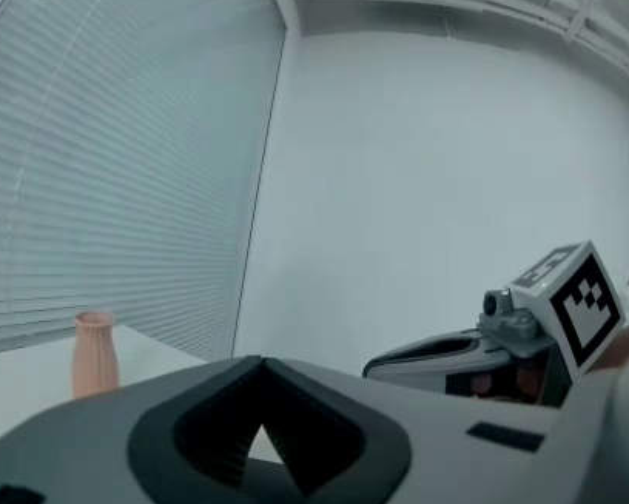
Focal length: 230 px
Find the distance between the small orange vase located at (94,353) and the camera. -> 15.8 centimeters
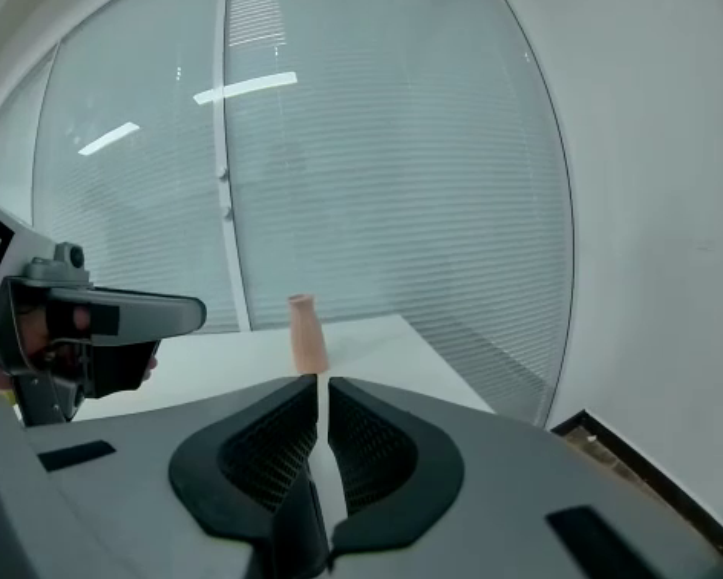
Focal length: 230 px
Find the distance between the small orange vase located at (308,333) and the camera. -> 35.7 centimeters
